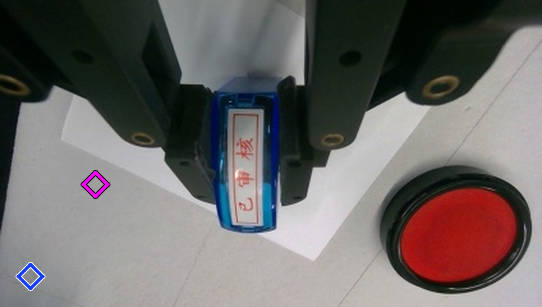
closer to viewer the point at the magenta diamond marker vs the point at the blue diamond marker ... the point at the magenta diamond marker
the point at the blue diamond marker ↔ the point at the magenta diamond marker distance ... 8.3 cm
